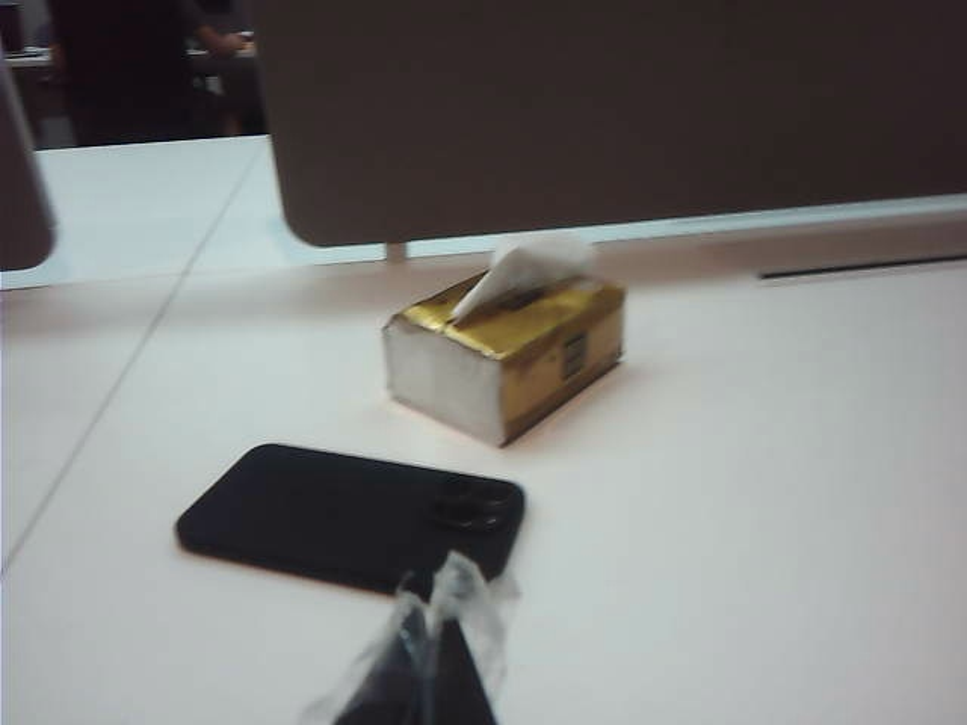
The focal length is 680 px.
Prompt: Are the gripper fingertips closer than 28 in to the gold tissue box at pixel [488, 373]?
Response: Yes

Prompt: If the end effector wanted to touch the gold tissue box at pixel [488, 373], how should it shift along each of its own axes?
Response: Right by 0.1 in, down by 4.4 in, forward by 10.6 in

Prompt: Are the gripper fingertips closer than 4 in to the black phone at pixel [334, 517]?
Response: No

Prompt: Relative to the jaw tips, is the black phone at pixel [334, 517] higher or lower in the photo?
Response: Higher

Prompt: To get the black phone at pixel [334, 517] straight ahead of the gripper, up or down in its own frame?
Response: Down

